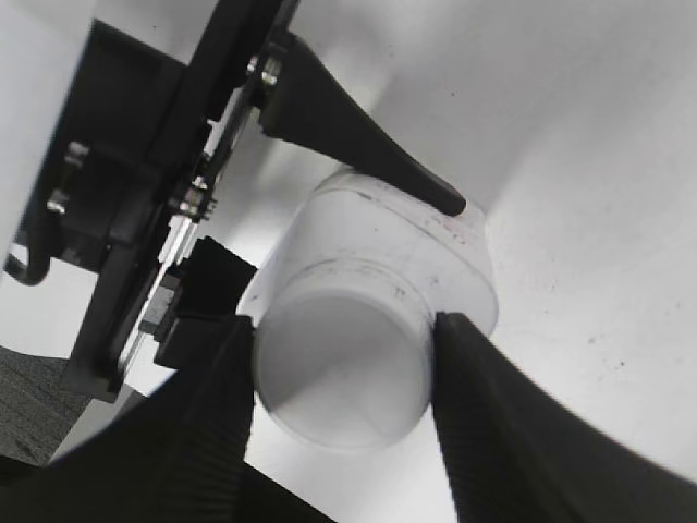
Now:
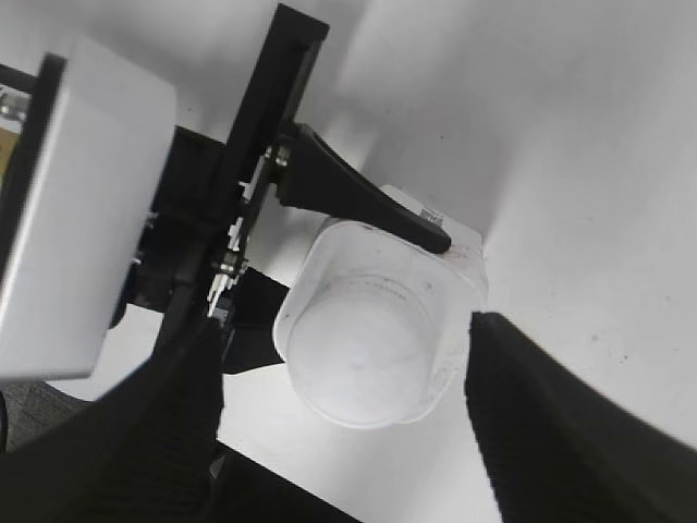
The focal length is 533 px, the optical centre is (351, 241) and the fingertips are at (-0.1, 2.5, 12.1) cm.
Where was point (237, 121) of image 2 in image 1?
[208, 33]
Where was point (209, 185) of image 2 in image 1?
[163, 118]
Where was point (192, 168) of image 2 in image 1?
[141, 93]
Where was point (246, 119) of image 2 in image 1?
[220, 31]
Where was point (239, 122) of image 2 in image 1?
[209, 34]
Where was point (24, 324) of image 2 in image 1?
out of view
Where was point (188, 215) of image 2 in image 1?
[131, 154]
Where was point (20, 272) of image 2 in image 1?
out of view
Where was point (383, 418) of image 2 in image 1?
[365, 445]
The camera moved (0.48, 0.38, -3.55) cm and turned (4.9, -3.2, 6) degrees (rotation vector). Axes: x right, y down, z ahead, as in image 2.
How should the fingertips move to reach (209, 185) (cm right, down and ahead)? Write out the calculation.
Same point in image 1: (163, 118)
Lens distortion: small
With the camera's turn undone = (163, 118) rotated by (-4.9, 3.2, -6) degrees = (189, 185)
Shift in x = 189 - 209 = -20 px
Pixels from centre = 189 - 351 = -162 px
Depth = (focal length * move right - pixels from centre * move ahead) / shift = (533 * 0.48 - (-162) * (-3.55)) / (-20) = (255.84 - 575.1) / (-20) = -319.26 / (-20) = 16.0 cm
Right of the camera = (x - centre x) * depth / focal length = (209 - 351) * 16.0 / 533 = -4.3 cm
Down from the camera = (y - centre y) * depth / focal length = (185 - 241) * 16.0 / 533 = -1.7 cm
Offset = (right, down, depth) - fingertips = (-4.3, -1.7, 16.0) - (-0.1, 2.5, 12.1) = (-4.2, -4.2, 3.9) cm
Between the fingers? no
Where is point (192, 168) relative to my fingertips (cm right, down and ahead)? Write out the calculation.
Same point in image 1: (141, 93)
Lens distortion: small
With the camera's turn undone = (141, 93) rotated by (-4.9, 3.2, -6) degrees = (167, 164)
Shift in x = 167 - 192 = -25 px
Pixels from centre = 167 - 351 = -184 px
Depth = (focal length * move right - pixels from centre * move ahead) / shift = (533 * 0.48 - (-184) * (-3.55)) / (-25) = (255.84 - 653.2) / (-25) = -397.36 / (-25) = 15.9 cm
Right of the camera = (x - centre x) * depth / focal length = (192 - 351) * 15.9 / 533 = -4.7 cm
Down from the camera = (y - centre y) * depth / focal length = (168 - 241) * 15.9 / 533 = -2.2 cm
Offset = (right, down, depth) - fingertips = (-4.7, -2.2, 15.9) - (-0.1, 2.5, 12.1) = (-4.6, -4.7, 3.8) cm
Between the fingers? no
